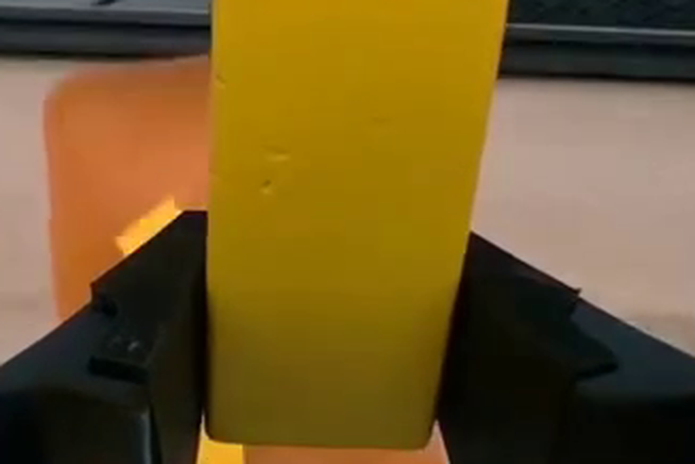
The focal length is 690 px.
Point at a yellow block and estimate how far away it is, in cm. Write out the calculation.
Position in the image: (358, 20)
Edge pixels: (211, 187), (472, 199)
Size in pixels = √((472 - 211)² + (199 - 187)²) = 261 px
True size ≈ 2.7 cm
Distance from the camera = focal length × true size / size in pixels = 690 × 2.7 / 261 = 7.1 cm
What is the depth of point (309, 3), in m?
0.065
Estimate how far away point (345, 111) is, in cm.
6.8
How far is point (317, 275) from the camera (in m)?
0.074
